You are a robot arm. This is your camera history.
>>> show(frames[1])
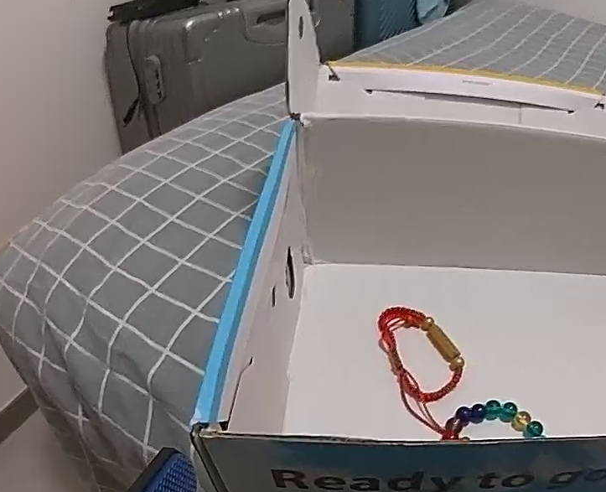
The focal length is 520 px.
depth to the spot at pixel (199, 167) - 53 centimetres
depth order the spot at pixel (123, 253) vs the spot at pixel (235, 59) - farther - The spot at pixel (235, 59)
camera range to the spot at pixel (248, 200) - 47 centimetres
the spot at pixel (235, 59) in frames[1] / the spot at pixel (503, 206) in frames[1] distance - 60 centimetres
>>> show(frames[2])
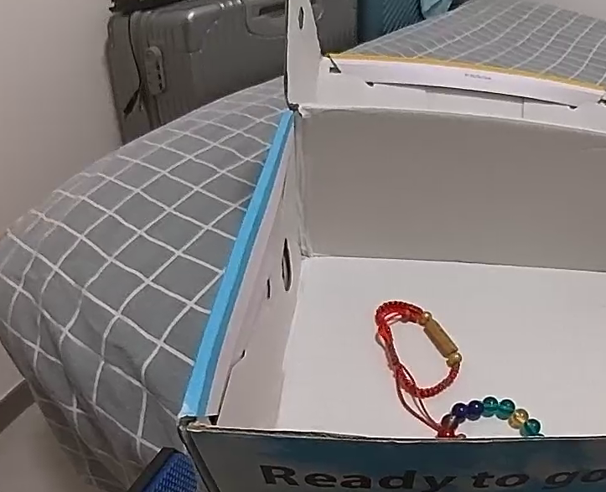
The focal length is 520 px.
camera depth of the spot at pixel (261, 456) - 15 centimetres
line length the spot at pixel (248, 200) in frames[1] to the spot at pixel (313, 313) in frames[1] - 16 centimetres
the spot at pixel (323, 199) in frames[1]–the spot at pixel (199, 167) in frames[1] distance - 21 centimetres
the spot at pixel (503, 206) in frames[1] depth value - 35 centimetres
